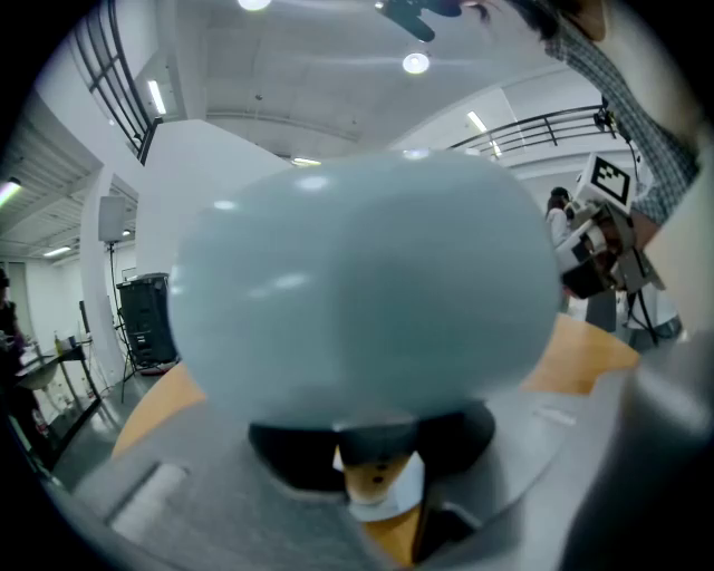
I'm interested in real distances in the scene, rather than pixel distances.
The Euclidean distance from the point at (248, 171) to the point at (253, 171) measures 0.08 metres.
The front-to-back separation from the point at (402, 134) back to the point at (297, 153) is 1.03 metres.
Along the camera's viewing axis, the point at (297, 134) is 3.86 metres out.
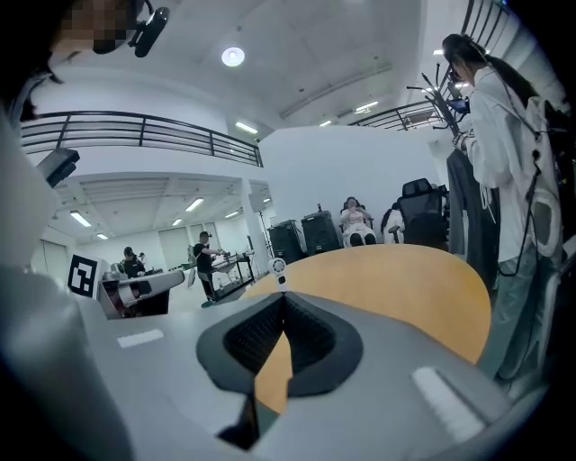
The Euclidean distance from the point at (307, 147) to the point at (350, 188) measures 1.29 metres.
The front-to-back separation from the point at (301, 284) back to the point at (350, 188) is 1.82 metres.
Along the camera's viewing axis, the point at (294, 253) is 2.56 metres out.
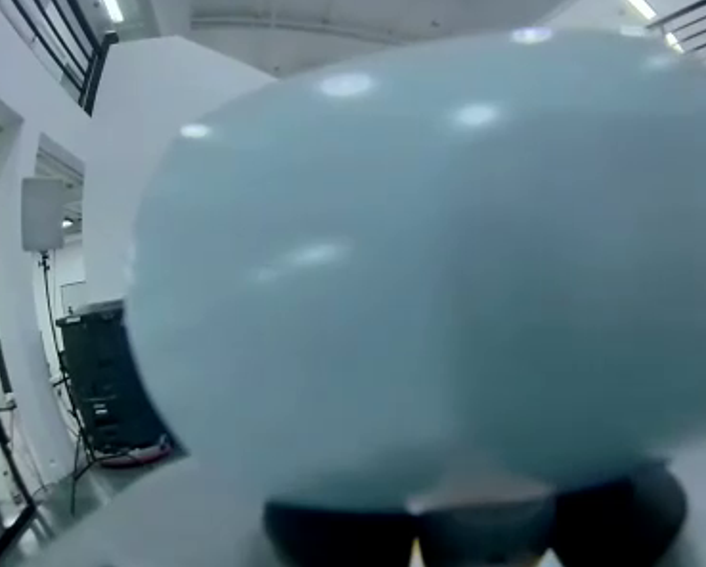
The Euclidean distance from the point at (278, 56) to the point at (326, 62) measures 0.90 metres.
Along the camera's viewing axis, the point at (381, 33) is 4.12 metres out.
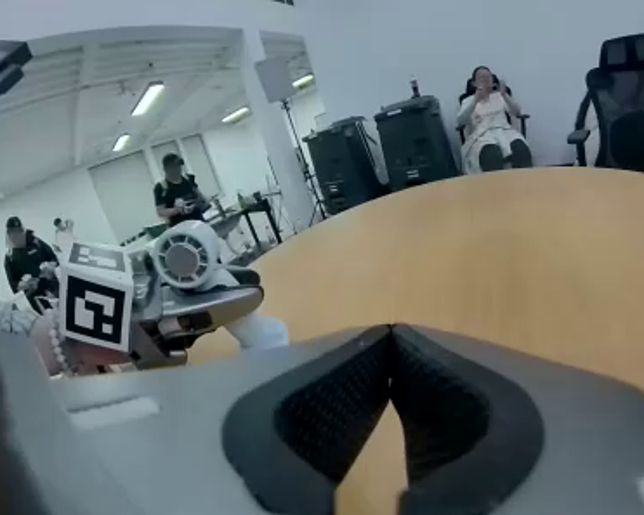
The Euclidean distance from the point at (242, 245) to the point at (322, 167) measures 1.06 metres.
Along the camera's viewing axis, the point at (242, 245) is 2.58 metres out.
